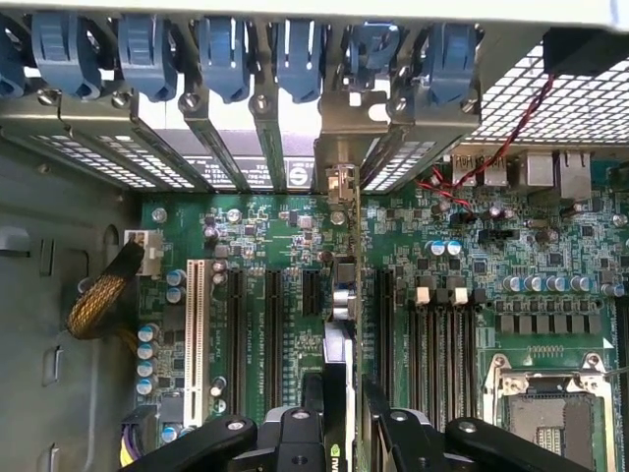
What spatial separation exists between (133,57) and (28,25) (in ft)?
0.095

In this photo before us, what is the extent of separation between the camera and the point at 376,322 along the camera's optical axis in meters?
0.218

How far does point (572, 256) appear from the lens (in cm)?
22.7

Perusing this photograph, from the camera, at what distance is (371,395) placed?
11.6 centimetres

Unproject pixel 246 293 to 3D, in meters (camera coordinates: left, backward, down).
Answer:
(0.038, -0.216, 0.030)

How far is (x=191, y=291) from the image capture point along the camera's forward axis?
0.207 metres

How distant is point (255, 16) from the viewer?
0.241ft

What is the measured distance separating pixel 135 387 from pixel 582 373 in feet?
0.822

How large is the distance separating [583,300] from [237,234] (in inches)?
8.08

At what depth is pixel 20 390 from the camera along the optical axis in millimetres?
133

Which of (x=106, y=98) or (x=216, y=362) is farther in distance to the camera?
(x=216, y=362)

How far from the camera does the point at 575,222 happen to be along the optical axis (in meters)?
0.229

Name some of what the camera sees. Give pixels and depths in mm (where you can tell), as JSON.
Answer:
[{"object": "gpu", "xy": [337, 355]}, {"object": "motherboard", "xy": [442, 255], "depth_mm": 224}]

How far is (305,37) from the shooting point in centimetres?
9.6

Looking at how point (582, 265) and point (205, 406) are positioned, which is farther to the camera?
point (582, 265)

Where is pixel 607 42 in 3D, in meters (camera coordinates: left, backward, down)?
(-0.064, -0.083, -0.043)

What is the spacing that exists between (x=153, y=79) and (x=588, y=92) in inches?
5.74

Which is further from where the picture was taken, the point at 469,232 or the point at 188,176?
the point at 469,232
